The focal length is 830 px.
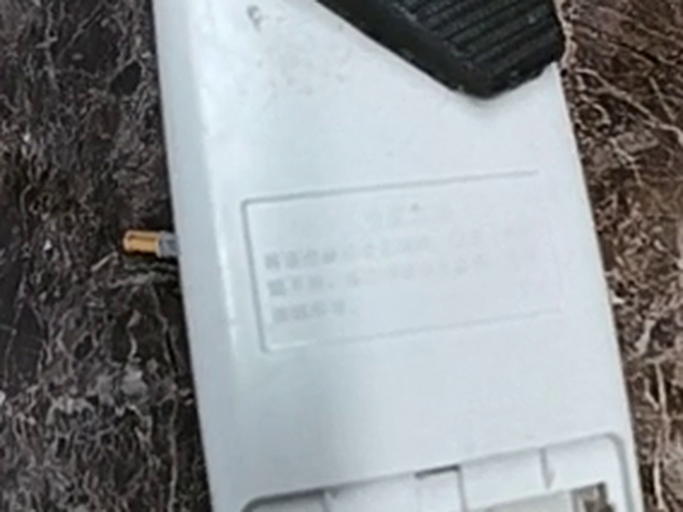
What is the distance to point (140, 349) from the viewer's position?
296mm

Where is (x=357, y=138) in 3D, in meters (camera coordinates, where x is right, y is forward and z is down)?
(0.002, 0.099, -0.014)

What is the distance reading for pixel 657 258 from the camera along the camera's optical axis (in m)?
0.242

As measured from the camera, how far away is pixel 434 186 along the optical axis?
0.326 feet

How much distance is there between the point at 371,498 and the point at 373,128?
44mm

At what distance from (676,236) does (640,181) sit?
22 millimetres

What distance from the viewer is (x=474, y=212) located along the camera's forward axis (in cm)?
9.9

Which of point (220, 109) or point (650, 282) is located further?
point (650, 282)

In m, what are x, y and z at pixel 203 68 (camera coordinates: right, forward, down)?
(-0.017, 0.099, -0.023)

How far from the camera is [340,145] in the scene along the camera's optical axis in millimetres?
99

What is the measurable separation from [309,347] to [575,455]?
3.6 centimetres

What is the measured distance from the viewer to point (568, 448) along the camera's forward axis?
9.7 centimetres

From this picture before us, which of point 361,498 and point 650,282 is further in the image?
point 650,282

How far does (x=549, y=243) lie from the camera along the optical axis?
10.0cm

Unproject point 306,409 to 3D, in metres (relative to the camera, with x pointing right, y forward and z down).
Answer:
(-0.004, 0.092, 0.017)

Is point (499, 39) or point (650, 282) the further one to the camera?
point (650, 282)

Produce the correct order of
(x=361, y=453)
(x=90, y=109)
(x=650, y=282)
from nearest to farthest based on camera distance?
(x=361, y=453) → (x=650, y=282) → (x=90, y=109)

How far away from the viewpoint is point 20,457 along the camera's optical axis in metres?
0.300

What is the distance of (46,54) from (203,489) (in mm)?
224

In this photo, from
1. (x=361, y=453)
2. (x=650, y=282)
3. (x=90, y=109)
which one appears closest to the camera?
(x=361, y=453)

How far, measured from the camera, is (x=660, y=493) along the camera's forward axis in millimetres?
219

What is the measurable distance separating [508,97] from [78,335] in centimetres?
24.5
